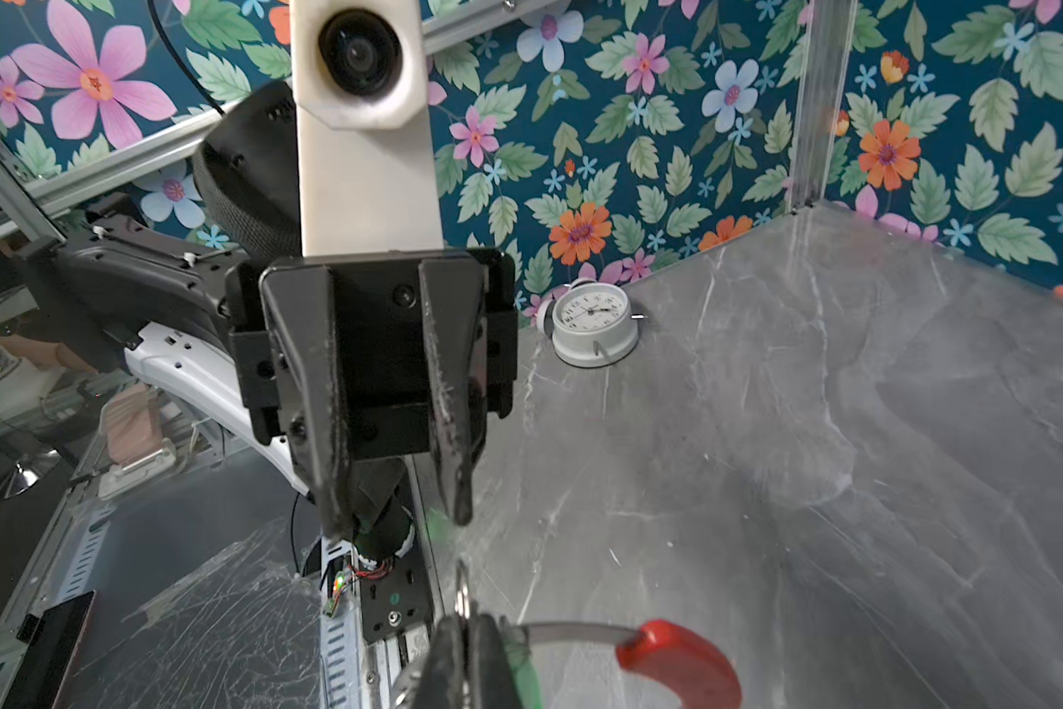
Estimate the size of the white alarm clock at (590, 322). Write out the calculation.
Actual span: about 12.5 cm
Endpoints: (569, 286), (614, 362)
Span in the image = sqrt((614 - 569)^2 + (362 - 286)^2) = 88 px
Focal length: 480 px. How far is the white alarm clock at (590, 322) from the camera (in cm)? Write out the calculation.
Distance from the camera = focal length * actual span / span in the image = 480 * 12.5 / 88 = 68.2 cm
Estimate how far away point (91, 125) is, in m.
0.535
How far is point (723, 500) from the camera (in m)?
0.461
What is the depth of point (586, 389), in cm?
61.4
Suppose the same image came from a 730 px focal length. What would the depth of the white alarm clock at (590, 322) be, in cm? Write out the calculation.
Distance from the camera = focal length * actual span / span in the image = 730 * 12.5 / 88 = 103.7 cm
